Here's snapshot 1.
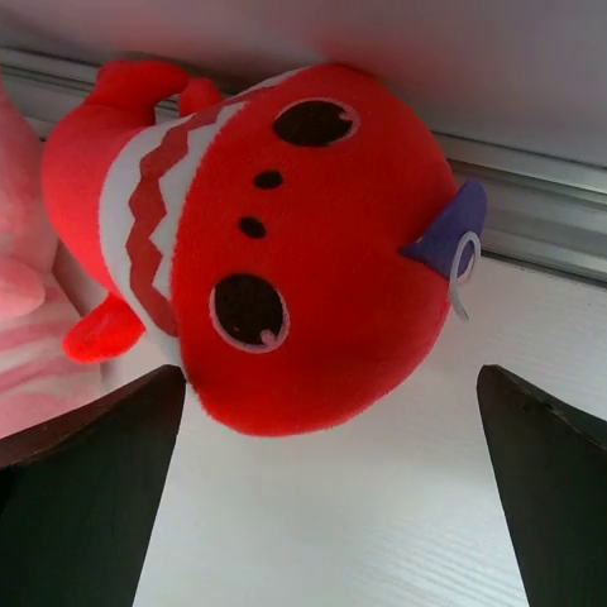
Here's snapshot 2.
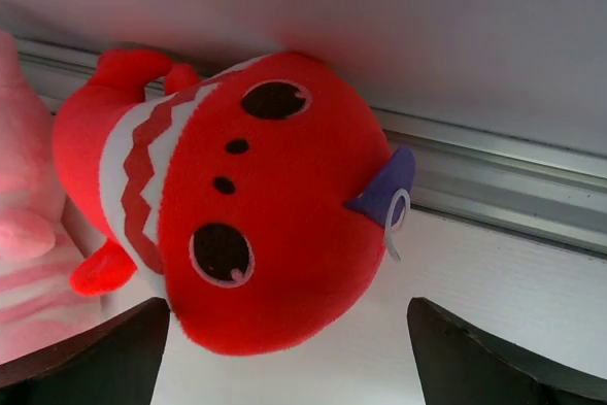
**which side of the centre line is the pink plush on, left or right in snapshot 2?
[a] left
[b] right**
a

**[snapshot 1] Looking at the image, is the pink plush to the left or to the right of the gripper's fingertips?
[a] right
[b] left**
b

